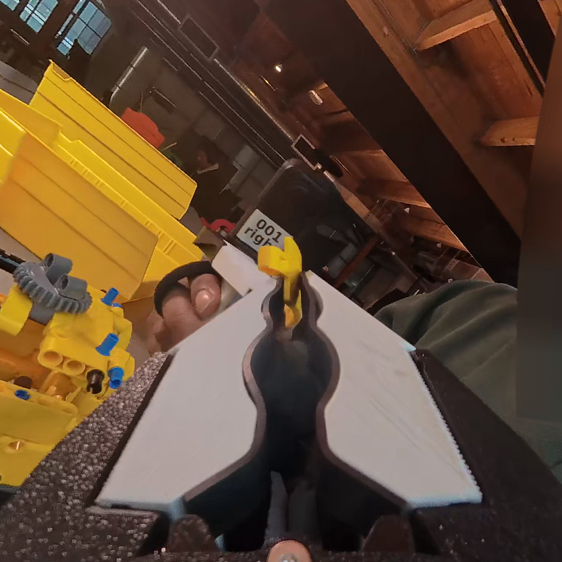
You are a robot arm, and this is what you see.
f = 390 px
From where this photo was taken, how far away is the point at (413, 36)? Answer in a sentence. From the lens, the point at (413, 36) is about 3946 millimeters away.
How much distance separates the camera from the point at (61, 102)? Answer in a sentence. The point at (61, 102) is at a depth of 683 millimeters.
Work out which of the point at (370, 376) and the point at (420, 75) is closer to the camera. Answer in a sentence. From the camera's viewpoint, the closer of the point at (370, 376) and the point at (420, 75) is the point at (370, 376).
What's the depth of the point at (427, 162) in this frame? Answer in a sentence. From the look of it, the point at (427, 162) is 4376 millimeters from the camera.
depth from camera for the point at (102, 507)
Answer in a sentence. The distance between the camera and the point at (102, 507) comes out to 61 millimeters.
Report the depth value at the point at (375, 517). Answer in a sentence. The distance between the camera and the point at (375, 517) comes out to 64 millimeters.
